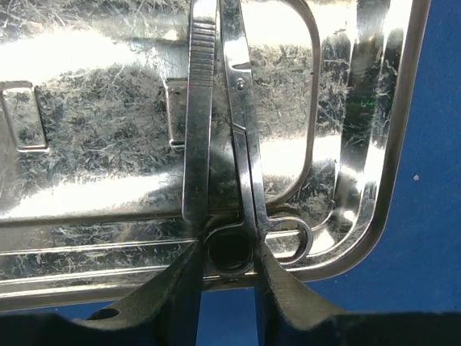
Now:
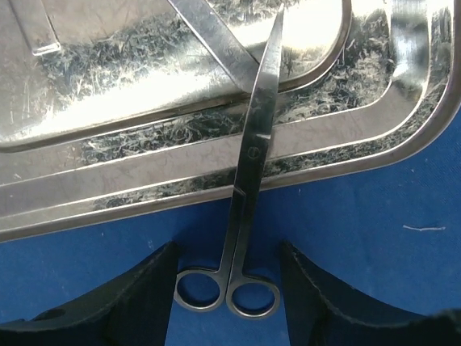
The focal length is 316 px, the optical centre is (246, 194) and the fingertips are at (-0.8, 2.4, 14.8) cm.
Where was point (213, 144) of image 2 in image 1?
[181, 243]
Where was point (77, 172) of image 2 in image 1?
[42, 252]
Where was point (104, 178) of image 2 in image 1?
[71, 261]
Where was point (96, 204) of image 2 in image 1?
[58, 284]
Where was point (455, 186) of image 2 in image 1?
[363, 295]
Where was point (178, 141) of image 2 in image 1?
[149, 237]
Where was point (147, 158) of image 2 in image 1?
[117, 247]
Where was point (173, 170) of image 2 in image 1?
[141, 261]
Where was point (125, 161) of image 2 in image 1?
[94, 248]
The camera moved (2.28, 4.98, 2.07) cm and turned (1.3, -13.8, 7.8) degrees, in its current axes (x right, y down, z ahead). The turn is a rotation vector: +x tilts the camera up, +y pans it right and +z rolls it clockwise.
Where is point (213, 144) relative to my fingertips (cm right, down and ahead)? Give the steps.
Same point in image 1: (181, 243)
Lens distortion: small
Corrected for the turn = (181, 243) rotated by (-1.3, 13.8, -7.8) degrees = (265, 253)
Shift in y = 253 - 144 = 109 px
Pixels from centre = 253 - 194 = 59 px
Depth = (focal length * move down - pixels from centre * move ahead) / shift = (316 * 4.98 - 59 * 2.07) / 109 = (1573.68 - 122.13) / 109 = 1451.55 / 109 = 13.3 cm
Right of the camera = (x - centre x) * depth / focal length = (213 - 246) * 13.3 / 316 = -1.4 cm
Down from the camera = (y - centre y) * depth / focal length = (144 - 194) * 13.3 / 316 = -2.1 cm
From the fingertips = (right, down, depth) - fingertips = (-1.4, -2.1, 13.3) - (-0.8, 2.4, 14.8) = (-0.6, -4.5, -1.5) cm
Between the fingers? no
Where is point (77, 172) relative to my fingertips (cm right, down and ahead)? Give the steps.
Same point in image 1: (42, 252)
Lens distortion: small
Corrected for the turn = (42, 252) rotated by (-1.3, 13.8, -7.8) degrees = (145, 272)
Shift in y = 272 - 172 = 100 px
Pixels from centre = 272 - 194 = 78 px
Depth = (focal length * move down - pixels from centre * move ahead) / shift = (316 * 4.98 - 78 * 2.07) / 100 = (1573.68 - 161.46) / 100 = 1412.22 / 100 = 14.1 cm
Right of the camera = (x - centre x) * depth / focal length = (77 - 246) * 14.1 / 316 = -7.5 cm
Down from the camera = (y - centre y) * depth / focal length = (172 - 194) * 14.1 / 316 = -1.0 cm
From the fingertips = (right, down, depth) - fingertips = (-7.5, -1.0, 14.1) - (-0.8, 2.4, 14.8) = (-6.7, -3.4, -0.7) cm
Between the fingers? no
